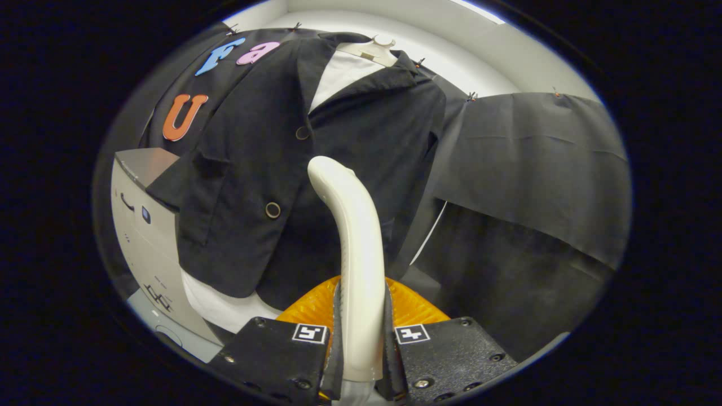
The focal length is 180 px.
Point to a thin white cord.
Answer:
(429,234)

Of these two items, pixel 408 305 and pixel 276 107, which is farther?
pixel 276 107

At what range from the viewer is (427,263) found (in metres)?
0.837

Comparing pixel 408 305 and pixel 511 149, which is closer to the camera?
pixel 408 305

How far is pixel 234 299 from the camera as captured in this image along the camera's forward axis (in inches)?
8.02

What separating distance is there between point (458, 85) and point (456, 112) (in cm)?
25.6

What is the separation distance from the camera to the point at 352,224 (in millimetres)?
124

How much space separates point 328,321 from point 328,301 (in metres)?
0.020

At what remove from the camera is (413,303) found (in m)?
0.094

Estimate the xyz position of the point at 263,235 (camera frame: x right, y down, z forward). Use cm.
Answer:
(-14.0, 4.8, 21.7)

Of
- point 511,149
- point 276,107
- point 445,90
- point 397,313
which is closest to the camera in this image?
point 397,313

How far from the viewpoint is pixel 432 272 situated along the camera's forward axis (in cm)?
78.6

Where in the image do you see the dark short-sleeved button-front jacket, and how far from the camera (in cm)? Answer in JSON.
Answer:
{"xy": [271, 164], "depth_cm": 21.1}

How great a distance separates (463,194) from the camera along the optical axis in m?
0.669

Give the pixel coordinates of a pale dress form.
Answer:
(377, 47)

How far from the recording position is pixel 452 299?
61.8cm

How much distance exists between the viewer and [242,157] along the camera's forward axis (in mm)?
196

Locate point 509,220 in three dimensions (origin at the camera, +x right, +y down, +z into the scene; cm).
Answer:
(47.6, 5.9, 46.0)

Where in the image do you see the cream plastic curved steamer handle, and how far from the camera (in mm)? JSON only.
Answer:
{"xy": [353, 225], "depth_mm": 124}

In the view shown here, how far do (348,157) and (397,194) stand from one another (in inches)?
3.98

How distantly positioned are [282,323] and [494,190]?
702 mm
